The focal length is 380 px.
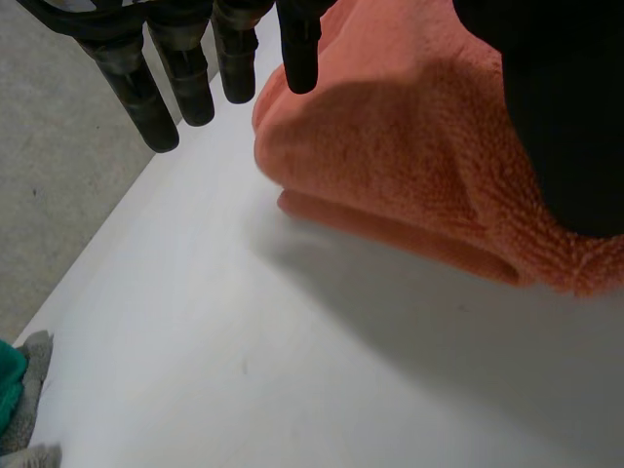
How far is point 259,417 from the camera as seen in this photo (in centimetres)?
16.9

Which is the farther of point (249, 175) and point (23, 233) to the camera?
point (23, 233)

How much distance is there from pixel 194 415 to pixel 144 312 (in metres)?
0.131

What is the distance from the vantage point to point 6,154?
525 mm

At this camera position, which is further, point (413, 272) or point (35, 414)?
point (35, 414)

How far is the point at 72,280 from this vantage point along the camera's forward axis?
541 mm

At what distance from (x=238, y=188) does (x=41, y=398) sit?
0.275 meters

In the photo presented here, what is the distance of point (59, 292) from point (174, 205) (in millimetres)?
296

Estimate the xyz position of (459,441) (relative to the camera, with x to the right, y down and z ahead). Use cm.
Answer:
(4.5, 6.2, 11.5)

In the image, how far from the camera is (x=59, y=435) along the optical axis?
0.287 m

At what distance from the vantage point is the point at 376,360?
147 millimetres

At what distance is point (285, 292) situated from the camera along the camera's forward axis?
20.3 centimetres

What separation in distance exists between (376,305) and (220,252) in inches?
5.66

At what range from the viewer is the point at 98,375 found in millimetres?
297

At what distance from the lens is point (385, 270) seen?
17.0 cm

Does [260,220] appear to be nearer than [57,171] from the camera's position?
Yes

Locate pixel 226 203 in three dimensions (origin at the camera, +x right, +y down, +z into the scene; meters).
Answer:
(-0.070, -0.028, 0.310)
